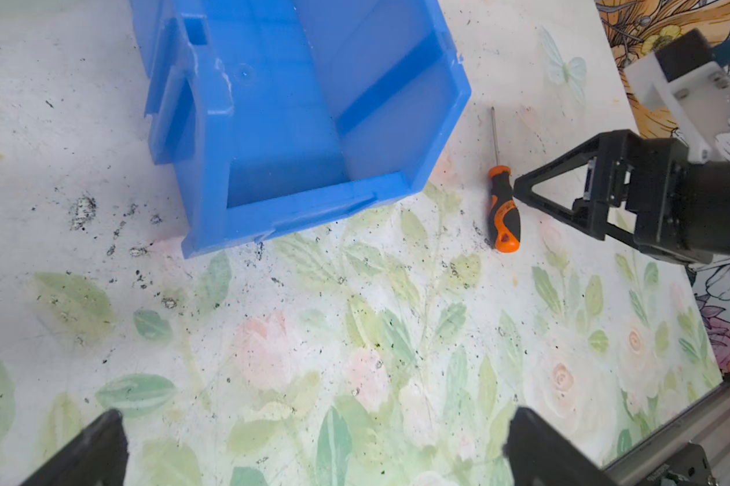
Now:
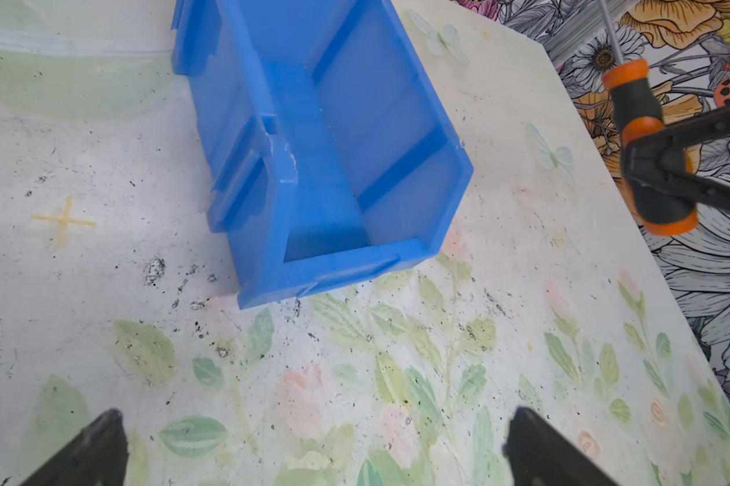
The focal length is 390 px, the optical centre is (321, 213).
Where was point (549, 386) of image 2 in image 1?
[530, 321]
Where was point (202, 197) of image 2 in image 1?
[141, 120]
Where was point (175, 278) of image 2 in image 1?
[110, 220]
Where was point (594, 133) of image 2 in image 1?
[614, 42]
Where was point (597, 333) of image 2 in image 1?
[586, 265]
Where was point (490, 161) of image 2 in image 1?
[494, 75]
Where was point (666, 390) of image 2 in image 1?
[647, 319]
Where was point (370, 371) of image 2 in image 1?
[340, 315]
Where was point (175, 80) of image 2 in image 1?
out of view
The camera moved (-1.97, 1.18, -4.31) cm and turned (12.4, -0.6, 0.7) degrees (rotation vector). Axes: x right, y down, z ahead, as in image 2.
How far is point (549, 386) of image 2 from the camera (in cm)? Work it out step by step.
Match in image 1: (530, 321)
Lens distortion: small, but non-square pixels can throw off triangulation
Depth ≈ 37.8 cm
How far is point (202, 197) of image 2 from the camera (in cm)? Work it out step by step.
Match in image 1: (141, 120)
Lens distortion: small
Corrected for the turn = (141, 120) rotated by (-12.4, 0.6, -0.7) degrees = (150, 208)
Shift in x = 150 − 202 = -52 px
Pixels from centre = 150 − 321 = -171 px
Depth = (focal length × move right − pixels from centre × move ahead) / shift = (390 × (-1.97) − (-171) × (-4.31)) / (-52) = (-768.3 − 737.01) / (-52) = -1505.31 / (-52) = 28.9 cm
